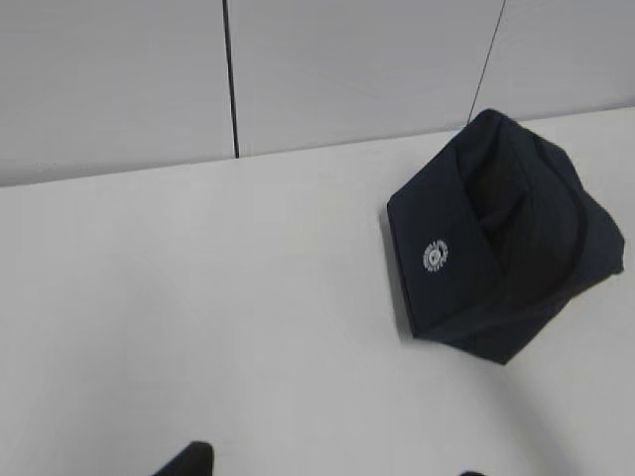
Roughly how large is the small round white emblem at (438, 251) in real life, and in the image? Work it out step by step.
True span ≈ 3.6 cm
Endpoints: (426, 268), (445, 243)
Span in pixels = √((445 - 426)² + (268 - 243)²) = 31 px
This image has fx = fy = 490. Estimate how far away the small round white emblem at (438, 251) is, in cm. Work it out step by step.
Distance = focal length × true span / span in pixels = 490 × 3.6 / 31 = 56.9 cm
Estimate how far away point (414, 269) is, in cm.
56.6
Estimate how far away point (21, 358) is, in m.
0.55
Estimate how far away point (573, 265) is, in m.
0.43
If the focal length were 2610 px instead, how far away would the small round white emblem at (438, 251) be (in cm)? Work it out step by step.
Distance = focal length × true span / span in pixels = 2610 × 3.6 / 31 = 303.1 cm
